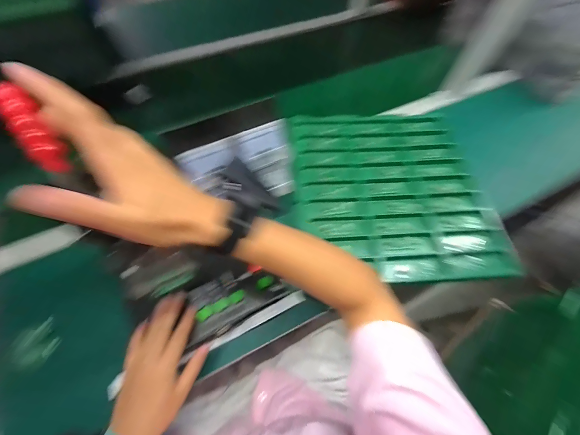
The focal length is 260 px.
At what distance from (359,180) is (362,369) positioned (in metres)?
0.386

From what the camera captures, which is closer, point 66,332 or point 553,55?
point 66,332

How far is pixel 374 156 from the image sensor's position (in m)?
0.574

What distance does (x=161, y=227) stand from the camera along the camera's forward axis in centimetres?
20.0

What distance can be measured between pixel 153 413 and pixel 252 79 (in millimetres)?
1144

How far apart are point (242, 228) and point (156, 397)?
23.4 cm

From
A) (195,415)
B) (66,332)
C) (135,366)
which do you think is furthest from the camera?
(195,415)

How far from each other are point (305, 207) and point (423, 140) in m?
0.328

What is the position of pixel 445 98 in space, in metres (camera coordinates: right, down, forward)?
(0.405, -0.310, 0.679)

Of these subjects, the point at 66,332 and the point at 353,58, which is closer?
the point at 66,332

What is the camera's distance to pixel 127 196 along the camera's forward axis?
0.187 m

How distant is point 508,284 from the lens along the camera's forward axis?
2.871 ft

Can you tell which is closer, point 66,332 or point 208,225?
point 208,225

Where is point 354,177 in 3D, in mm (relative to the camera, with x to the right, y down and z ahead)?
(134, -84, 544)

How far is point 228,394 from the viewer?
1.628 ft

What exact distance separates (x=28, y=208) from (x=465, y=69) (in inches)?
33.14

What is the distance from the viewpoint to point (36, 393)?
376mm

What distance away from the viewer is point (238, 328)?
0.393 m

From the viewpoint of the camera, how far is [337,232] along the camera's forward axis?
19.14 inches

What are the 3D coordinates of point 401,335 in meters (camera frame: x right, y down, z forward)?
(0.105, 0.110, 0.245)

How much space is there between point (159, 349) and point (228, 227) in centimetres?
20.4

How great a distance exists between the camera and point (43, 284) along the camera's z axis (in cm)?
42.4

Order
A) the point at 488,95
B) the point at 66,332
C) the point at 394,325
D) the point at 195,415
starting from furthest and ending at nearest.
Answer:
the point at 488,95
the point at 195,415
the point at 66,332
the point at 394,325
